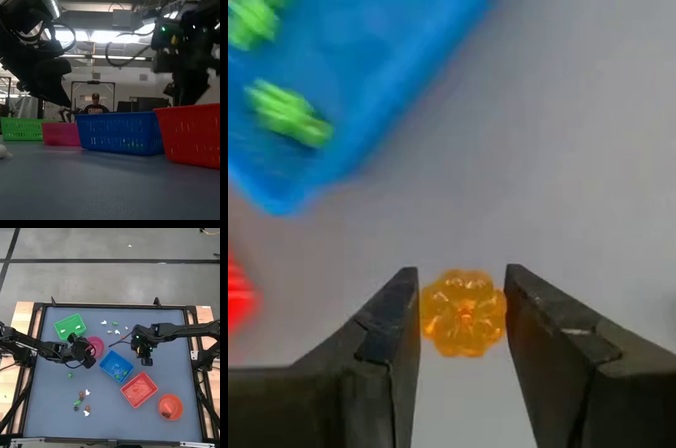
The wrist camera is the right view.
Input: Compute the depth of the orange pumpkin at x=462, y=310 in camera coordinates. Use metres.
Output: Estimated at 0.100 m.
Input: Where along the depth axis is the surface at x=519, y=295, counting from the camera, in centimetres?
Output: Depth: 9.0 cm.
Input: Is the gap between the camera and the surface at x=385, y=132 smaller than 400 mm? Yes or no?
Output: yes
